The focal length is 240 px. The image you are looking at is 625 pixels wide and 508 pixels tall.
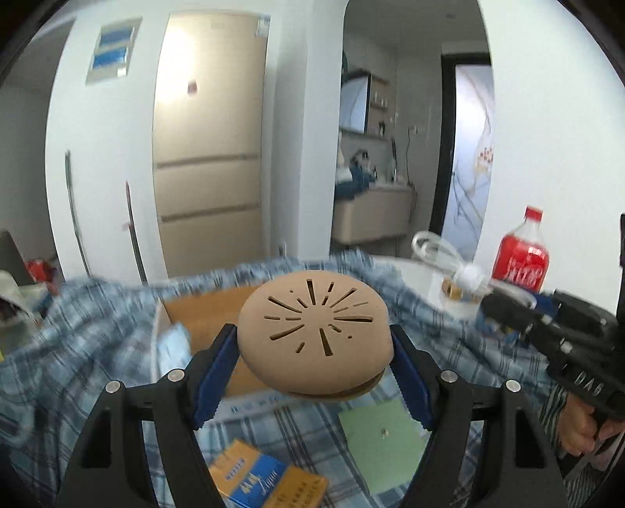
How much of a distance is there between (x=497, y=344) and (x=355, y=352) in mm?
344

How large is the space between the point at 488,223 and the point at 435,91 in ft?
5.996

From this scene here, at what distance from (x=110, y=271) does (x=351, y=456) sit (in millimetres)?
1797

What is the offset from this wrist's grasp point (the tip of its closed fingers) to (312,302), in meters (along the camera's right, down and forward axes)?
(0.000, -0.016, -0.014)

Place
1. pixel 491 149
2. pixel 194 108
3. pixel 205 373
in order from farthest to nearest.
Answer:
1. pixel 491 149
2. pixel 194 108
3. pixel 205 373

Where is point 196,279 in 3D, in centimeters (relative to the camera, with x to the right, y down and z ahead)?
(-21.3, 2.9, 40.3)

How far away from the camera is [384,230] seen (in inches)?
70.52

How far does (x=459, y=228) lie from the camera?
5.615ft

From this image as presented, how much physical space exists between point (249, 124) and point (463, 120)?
1667 mm

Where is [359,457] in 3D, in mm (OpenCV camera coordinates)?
(40, 169, 156)

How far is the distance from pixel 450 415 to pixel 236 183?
1.159m

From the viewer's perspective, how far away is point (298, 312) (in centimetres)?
11.0

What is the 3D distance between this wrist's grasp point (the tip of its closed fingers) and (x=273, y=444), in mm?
140

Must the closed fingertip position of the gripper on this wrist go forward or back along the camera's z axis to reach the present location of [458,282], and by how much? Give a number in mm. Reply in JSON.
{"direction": "forward", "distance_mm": 23}

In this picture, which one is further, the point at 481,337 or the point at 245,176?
the point at 245,176

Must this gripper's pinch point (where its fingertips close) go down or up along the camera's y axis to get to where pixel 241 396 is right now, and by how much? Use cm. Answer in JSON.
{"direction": "down", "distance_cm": 7.9}

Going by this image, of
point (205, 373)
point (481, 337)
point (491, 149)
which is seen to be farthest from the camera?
point (491, 149)

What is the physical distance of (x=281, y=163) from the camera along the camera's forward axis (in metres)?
1.470

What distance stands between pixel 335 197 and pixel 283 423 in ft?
4.729

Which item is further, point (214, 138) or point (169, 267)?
point (169, 267)

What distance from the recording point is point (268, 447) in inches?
6.58

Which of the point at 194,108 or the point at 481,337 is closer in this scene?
the point at 481,337

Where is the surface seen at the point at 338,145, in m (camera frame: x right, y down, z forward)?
(0.160, -0.720, 1.341)

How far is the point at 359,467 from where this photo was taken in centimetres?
14.5

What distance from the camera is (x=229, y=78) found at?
809 mm

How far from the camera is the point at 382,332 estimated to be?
0.323 feet

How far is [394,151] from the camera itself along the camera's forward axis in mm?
2066
